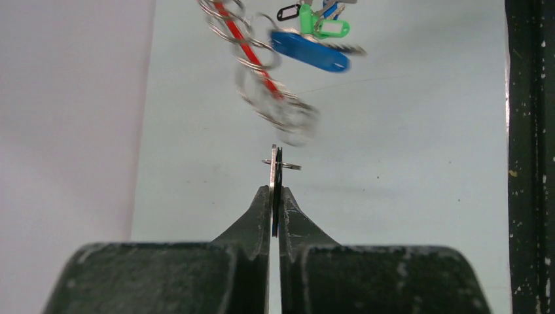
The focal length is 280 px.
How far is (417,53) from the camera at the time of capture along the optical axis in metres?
0.349

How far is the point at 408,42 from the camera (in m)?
0.356

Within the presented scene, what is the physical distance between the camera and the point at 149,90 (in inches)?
26.72

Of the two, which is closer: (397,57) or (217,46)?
(397,57)

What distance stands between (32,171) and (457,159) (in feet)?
2.261

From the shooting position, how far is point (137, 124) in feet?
2.234

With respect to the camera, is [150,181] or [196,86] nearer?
[196,86]

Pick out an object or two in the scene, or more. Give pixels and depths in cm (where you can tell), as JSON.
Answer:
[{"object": "green tag", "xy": [330, 28], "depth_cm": 41.5}, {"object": "thin silver key", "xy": [275, 169]}]

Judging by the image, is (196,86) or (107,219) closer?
(196,86)

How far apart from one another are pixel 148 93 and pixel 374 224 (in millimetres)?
600

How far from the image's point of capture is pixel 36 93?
523 millimetres

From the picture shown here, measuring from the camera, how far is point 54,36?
54.8 cm

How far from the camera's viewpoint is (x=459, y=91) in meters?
0.319

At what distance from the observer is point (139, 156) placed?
67.1cm

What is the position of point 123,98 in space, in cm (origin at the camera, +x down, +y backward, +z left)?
(-13.8, -65.3, 36.4)

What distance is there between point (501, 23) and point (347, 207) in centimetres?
27.1

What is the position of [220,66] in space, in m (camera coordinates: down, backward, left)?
(-0.178, -0.550, 0.116)

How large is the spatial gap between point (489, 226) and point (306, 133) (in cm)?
24.7
